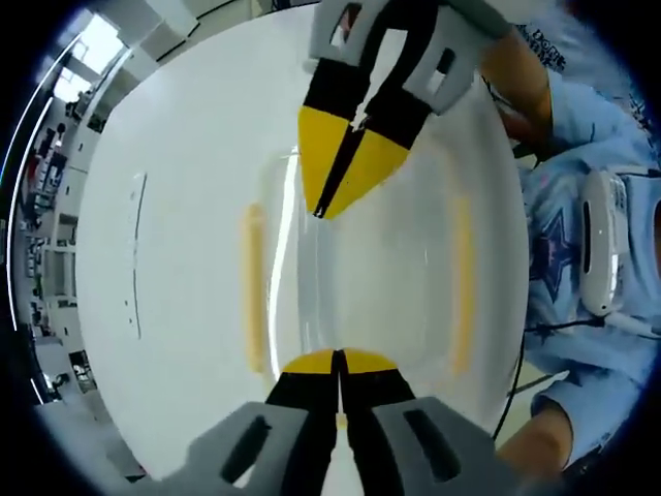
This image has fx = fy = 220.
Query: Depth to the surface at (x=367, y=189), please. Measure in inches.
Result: 3.4 in.
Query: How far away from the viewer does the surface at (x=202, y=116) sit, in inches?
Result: 9.9 in.
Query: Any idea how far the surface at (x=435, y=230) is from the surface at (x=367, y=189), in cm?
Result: 13.5 cm.
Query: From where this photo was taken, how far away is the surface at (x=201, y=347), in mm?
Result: 219 mm.
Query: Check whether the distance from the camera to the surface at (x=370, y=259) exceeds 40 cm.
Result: No.
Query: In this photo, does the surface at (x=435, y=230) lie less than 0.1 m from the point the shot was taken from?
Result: No.
